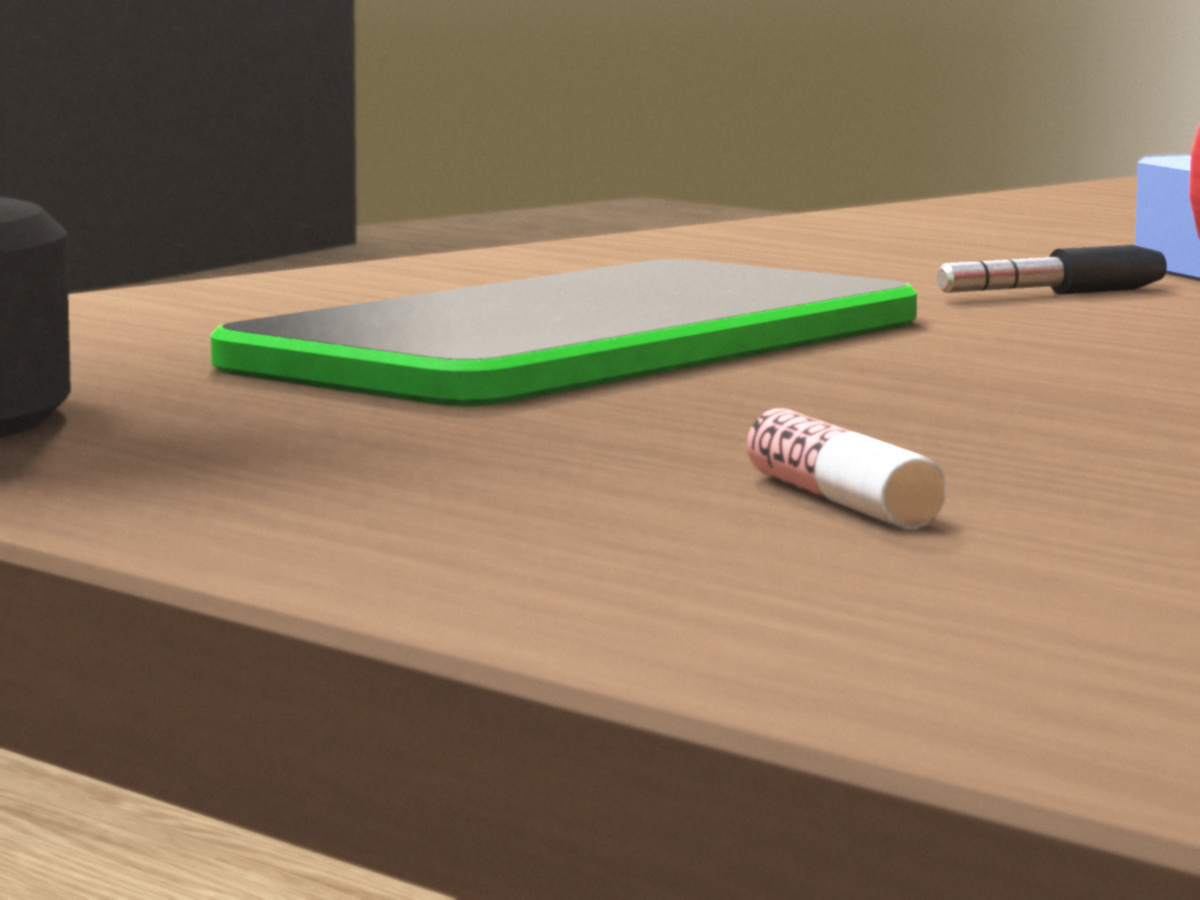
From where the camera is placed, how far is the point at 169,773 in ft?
1.39

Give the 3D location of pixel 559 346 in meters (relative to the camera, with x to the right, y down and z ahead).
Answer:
(-0.007, -0.018, 0.574)

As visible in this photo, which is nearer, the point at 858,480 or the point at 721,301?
the point at 858,480

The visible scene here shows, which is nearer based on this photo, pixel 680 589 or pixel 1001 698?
pixel 1001 698

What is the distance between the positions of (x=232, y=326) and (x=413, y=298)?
1.99 inches

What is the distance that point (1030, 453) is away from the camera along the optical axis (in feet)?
1.70

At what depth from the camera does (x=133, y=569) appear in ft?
1.41

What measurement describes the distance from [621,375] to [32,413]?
0.369 ft

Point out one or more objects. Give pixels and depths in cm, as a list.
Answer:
- battery (847,468): 46.6 cm

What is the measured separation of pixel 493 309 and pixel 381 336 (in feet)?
0.13

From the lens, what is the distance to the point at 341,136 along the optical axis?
19.430ft

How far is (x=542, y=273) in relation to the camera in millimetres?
740

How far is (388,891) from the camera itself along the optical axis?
2243mm

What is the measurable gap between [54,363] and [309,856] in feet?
5.96

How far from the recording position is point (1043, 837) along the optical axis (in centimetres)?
32.3

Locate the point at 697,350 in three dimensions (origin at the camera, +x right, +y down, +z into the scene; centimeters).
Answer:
(1.8, -1.9, 60.2)

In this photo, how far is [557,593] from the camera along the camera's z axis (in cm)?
41.8
